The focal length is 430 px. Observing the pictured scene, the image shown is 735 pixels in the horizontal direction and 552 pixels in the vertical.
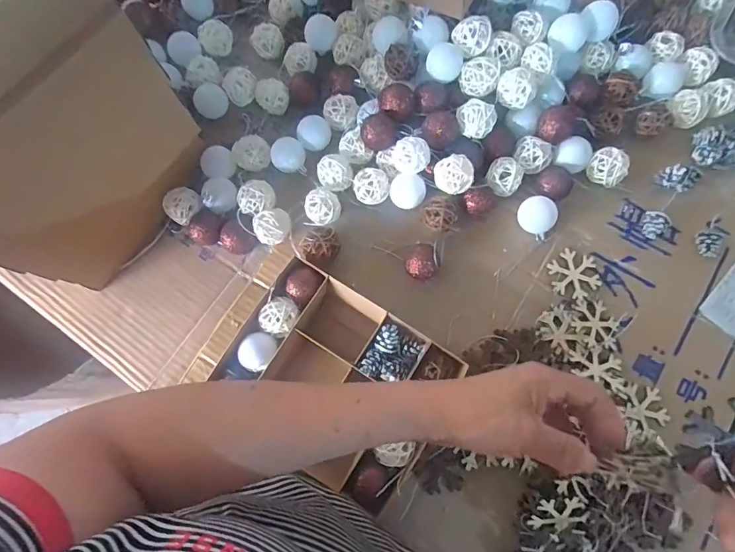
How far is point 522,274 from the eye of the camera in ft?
1.51

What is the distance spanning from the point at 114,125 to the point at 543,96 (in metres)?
0.41

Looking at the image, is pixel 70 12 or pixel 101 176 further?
pixel 101 176

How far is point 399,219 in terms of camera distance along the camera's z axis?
481mm

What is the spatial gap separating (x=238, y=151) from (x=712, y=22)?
534 mm

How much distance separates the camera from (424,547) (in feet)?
1.34

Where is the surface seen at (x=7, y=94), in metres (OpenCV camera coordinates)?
(-0.213, -0.107, 0.254)

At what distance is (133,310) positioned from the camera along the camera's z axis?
464 mm

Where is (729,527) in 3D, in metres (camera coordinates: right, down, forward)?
(0.189, 0.132, 0.225)

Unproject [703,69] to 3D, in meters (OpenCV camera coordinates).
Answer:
(0.361, -0.222, 0.464)

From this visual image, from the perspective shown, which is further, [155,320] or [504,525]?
[155,320]

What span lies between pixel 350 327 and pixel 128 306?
243 mm

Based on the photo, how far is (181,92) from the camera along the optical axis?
1.700ft

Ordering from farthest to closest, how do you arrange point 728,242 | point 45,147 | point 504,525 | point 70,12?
point 728,242, point 504,525, point 45,147, point 70,12

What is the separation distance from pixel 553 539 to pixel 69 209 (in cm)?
51.4

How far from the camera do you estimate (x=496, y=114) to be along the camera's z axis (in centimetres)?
44.3

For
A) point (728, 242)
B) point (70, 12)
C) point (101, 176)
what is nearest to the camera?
point (70, 12)

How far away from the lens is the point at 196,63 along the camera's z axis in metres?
0.49

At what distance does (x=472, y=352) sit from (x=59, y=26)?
41.0 centimetres

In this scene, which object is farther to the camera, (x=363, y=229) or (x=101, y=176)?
(x=363, y=229)

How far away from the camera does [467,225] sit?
47.3 centimetres

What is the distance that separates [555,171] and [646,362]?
0.22m

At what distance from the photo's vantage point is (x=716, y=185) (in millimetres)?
469
